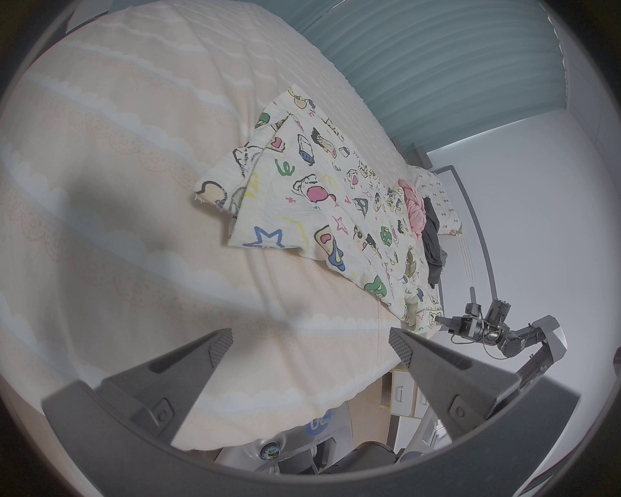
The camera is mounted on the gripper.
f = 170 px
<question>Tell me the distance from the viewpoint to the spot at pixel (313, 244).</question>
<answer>Depth: 13.5 cm.</answer>
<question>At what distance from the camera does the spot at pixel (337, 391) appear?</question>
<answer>Looks like 15.1 cm.</answer>
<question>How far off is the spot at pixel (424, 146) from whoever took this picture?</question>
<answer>Looks like 142.7 cm.</answer>
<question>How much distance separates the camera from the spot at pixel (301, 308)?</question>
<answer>14.3 cm.</answer>
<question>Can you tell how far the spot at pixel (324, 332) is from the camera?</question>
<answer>The spot at pixel (324, 332) sits about 15.7 cm away.</answer>
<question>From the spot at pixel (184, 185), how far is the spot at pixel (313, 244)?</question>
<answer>Straight line: 10.4 cm.</answer>
